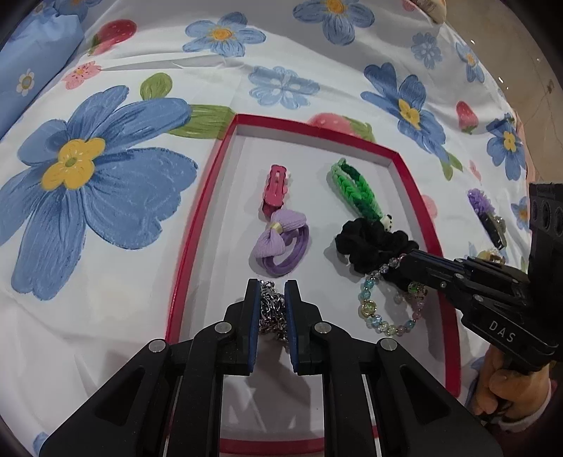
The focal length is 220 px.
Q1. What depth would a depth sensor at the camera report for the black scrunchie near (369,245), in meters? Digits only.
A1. 0.153

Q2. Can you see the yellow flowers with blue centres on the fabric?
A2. The large flowers are blue with yellow centres.

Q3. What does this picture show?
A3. It shows black grippers reaching into a tray of small hair accessories and jewellery set on floral fabric.

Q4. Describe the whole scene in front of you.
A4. A white tray with a red rim lies on fabric printed with blue flowers and strawberries, holding several hair accessories and a beaded bracelet. My black gripper reaches in from the bottom, around a small silvery, sparkly item. At the right, a person's hand is near another black gripper, which is by the bracelet.

